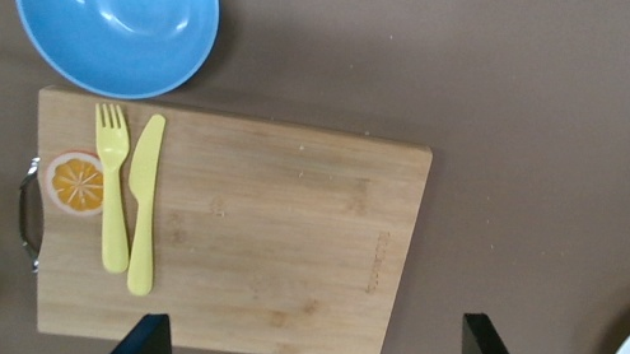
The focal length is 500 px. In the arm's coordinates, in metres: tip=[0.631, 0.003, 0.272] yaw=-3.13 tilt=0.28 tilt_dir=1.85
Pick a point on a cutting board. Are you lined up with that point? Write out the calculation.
Cutting board: pixel (284, 222)
Spot straight below the gripper: (311, 99)
Offset right in the image ~ -0.029 m
Offset up in the image ~ -0.108 m
Image right, in the arm's axes = (cos(yaw), sin(yaw)) = (cos(-3.13), sin(-3.13)) = (-1.000, -0.012)
Image up, in the arm's axes = (-sin(yaw), cos(yaw)) = (0.012, -1.000)
Move = offset right * image right + offset up * image up = -0.029 * (-1.000, -0.012) + (-0.108) * (0.012, -1.000) = (0.028, 0.108) m
Goal = tip + move = (0.631, 0.003) + (0.028, 0.108) = (0.659, 0.111) m
Distance to move = sqrt(0.028**2 + 0.108**2) = 0.112 m
Lined up (within 0.02 m)? 0.112 >= 0.02, so no
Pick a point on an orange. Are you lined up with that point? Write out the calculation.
Orange: pixel (74, 184)
Spot straight below the gripper: (311, 99)
Offset right in the image ~ -0.202 m
Offset up in the image ~ -0.059 m
Image right, in the arm's axes = (cos(yaw), sin(yaw)) = (cos(-3.13), sin(-3.13)) = (-1.000, -0.012)
Image up, in the arm's axes = (-sin(yaw), cos(yaw)) = (0.012, -1.000)
Move = offset right * image right + offset up * image up = -0.202 * (-1.000, -0.012) + (-0.059) * (0.012, -1.000) = (0.201, 0.061) m
Goal = tip + move = (0.631, 0.003) + (0.201, 0.061) = (0.832, 0.064) m
Distance to move = sqrt(0.201**2 + 0.061**2) = 0.210 m
Lined up (within 0.02 m)? 0.210 >= 0.02, so no
